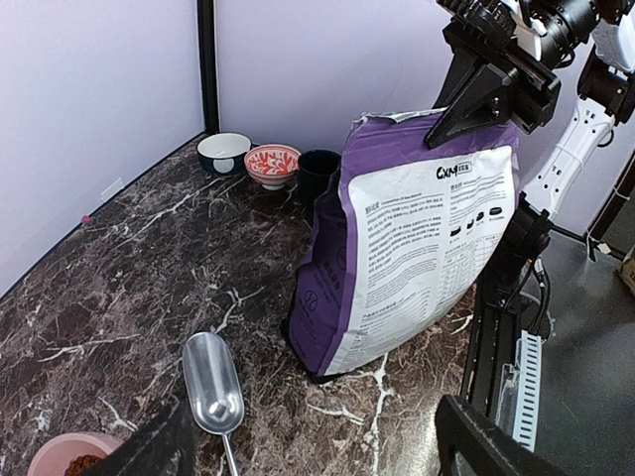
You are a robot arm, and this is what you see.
Looking through the camera, pixel [183, 287] is about 0.484 m away.
Pixel [501, 169] sits 0.317 m from the camera.
The depth of pixel [88, 367] is 0.370 m.
The z-distance from the camera to pixel [253, 156] is 0.663 m.
Measured from the camera, pixel [505, 350] is 0.428 m away.
